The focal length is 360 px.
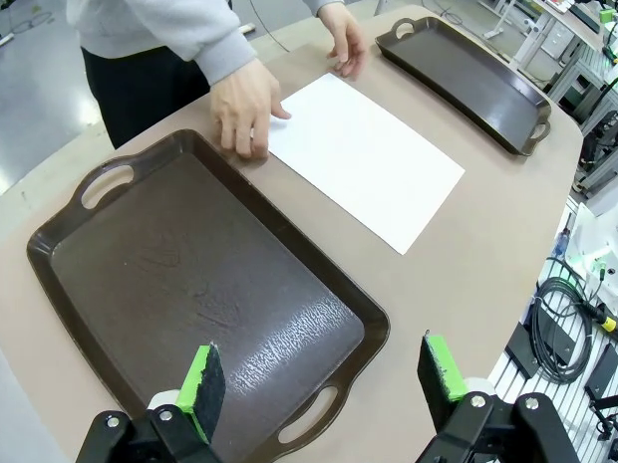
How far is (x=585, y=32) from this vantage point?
4.515 ft

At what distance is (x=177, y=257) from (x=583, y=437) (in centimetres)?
87.0

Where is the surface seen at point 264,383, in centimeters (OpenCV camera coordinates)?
(-4.9, 16.7, 36.8)

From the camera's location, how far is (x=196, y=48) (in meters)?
0.405

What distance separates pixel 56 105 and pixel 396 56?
6.186 feet

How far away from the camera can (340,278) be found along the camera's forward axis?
42.0 centimetres

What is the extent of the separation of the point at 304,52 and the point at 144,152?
1.232ft

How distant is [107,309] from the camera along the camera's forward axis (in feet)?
1.218

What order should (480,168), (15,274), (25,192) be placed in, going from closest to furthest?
(15,274) → (480,168) → (25,192)

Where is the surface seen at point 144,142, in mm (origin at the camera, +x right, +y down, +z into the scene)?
(-243, -132, 484)

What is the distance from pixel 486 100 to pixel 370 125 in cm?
31.8

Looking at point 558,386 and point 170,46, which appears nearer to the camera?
point 170,46

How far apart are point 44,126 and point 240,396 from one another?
1.917 metres

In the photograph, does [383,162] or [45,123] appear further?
[45,123]

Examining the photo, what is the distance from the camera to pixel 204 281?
0.409 meters

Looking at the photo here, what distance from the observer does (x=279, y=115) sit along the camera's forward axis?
0.504 meters

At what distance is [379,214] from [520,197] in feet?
0.971

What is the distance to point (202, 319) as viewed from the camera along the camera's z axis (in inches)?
15.29

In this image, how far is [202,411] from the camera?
0.347 feet

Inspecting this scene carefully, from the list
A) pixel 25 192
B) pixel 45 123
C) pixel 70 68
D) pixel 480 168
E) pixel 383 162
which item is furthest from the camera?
pixel 70 68

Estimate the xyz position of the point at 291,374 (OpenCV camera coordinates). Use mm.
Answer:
(-19, 159, 378)

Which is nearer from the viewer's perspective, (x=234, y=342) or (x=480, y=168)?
(x=234, y=342)

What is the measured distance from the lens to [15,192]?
1302 millimetres
